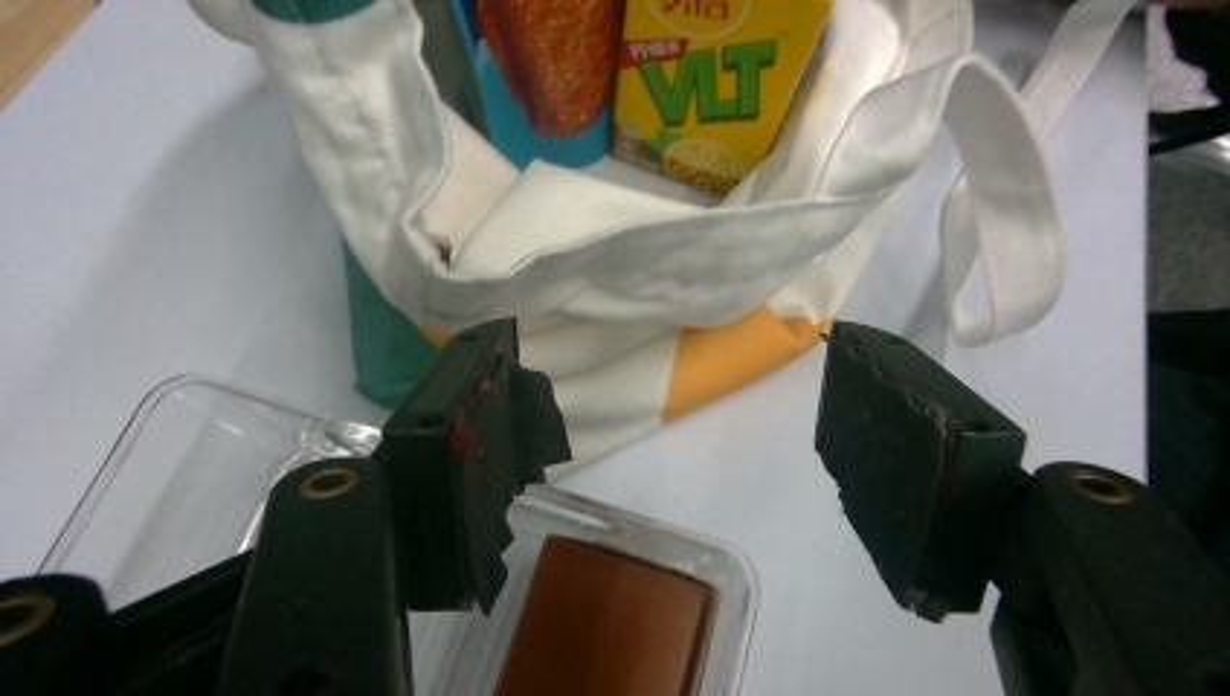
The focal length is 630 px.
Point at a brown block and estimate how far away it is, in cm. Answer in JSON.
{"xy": [610, 622], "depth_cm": 15.6}
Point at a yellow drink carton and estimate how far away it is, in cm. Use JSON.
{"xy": [717, 76], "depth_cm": 22.2}
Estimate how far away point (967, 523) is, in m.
0.07
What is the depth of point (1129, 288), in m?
0.28
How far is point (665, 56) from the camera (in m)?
0.22
